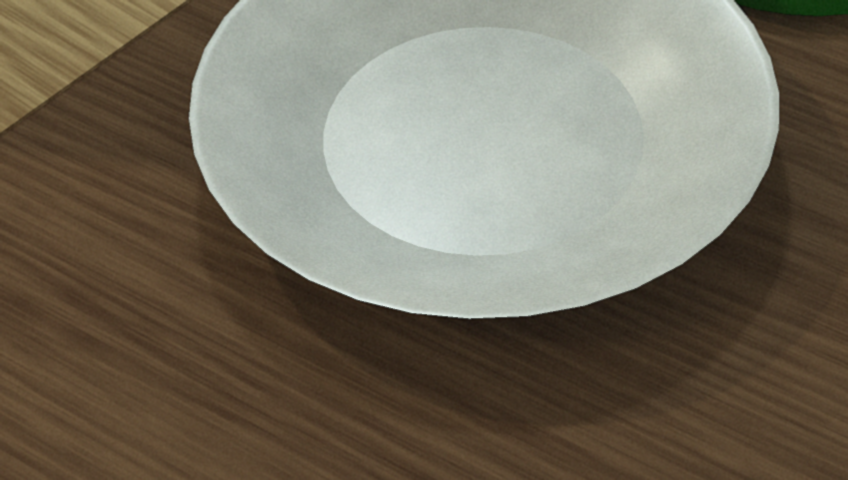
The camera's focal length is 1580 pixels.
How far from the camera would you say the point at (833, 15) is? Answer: Approximately 48.6 cm.
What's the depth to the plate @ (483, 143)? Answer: Approximately 45.0 cm.
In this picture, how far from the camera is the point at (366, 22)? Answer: Approximately 47.8 cm.
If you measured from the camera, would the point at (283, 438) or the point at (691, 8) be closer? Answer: The point at (283, 438).
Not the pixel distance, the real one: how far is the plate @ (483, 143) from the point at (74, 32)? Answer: Approximately 13.7 cm.
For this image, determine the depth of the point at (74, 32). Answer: Approximately 49.2 cm.
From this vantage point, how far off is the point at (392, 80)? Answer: Approximately 46.8 cm.
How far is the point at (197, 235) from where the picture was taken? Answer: Approximately 43.6 cm.
